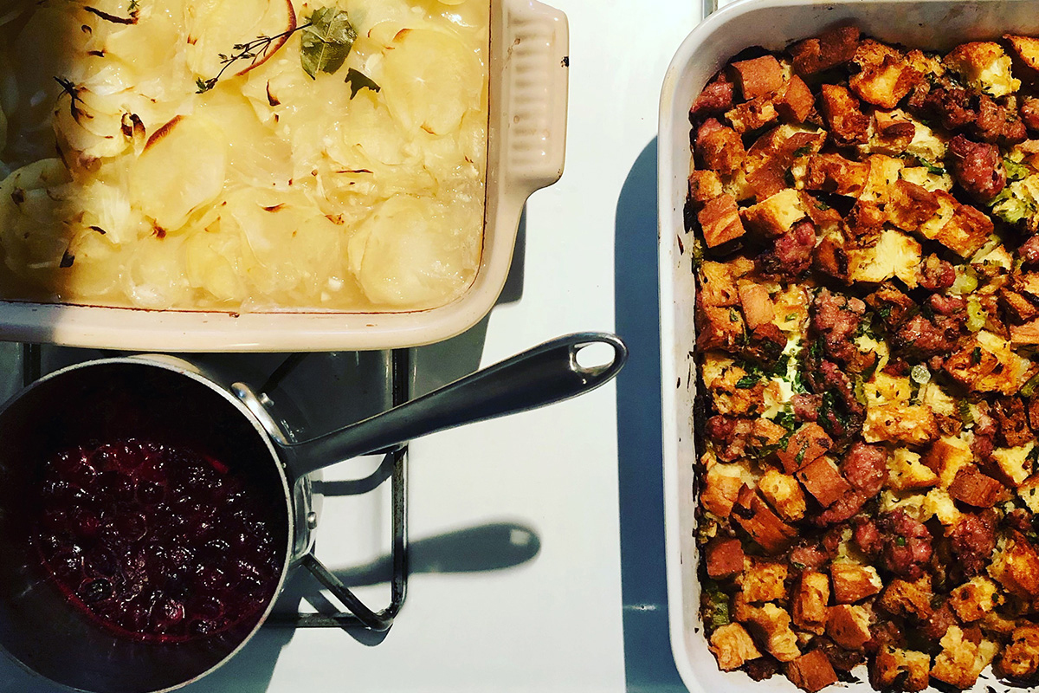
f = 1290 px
larger by longest dimension, the black saucepan handle located at (468,401) vs the green herb leaf located at (326,41) = the black saucepan handle
the thyme sprig located at (246,54) measured width = 13 mm
width of the cranberry sauce = 125 mm
approx. length of the thyme sprig located at (246,54) = 66 mm
the green herb leaf located at (326,41) grip opening = 26 mm
